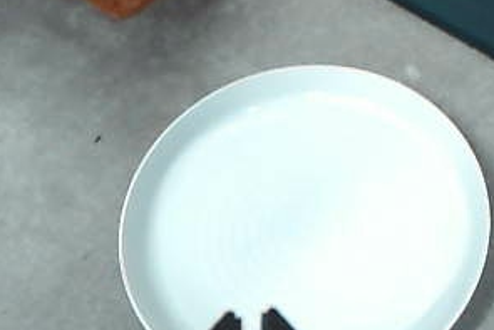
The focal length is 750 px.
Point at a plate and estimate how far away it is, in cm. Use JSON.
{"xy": [313, 193], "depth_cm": 40.0}
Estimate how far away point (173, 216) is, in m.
0.408
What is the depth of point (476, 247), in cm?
35.7
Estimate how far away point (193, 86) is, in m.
0.461
